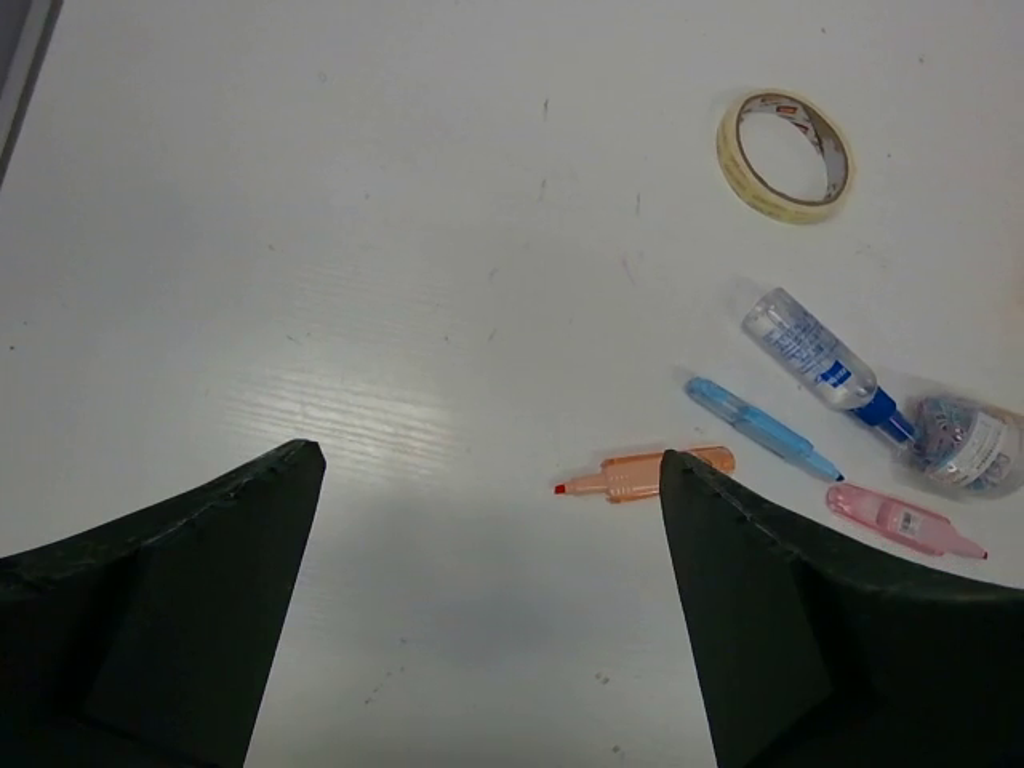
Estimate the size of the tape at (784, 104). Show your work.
Actual span ≈ 10.2 cm
Opposite edges: (729, 108), (839, 208)
Span in pixels = √((839 − 729)² + (208 − 108)²) = 149 px
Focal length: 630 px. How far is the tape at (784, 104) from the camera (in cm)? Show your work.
Depth = focal length × actual span ÷ span in pixels = 630 × 10.2 ÷ 149 = 43.1 cm
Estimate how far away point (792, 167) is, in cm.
43.5
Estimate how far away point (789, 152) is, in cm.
43.6
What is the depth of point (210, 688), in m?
0.099
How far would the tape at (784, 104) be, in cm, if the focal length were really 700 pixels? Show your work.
Depth = focal length × actual span ÷ span in pixels = 700 × 10.2 ÷ 149 = 47.9 cm
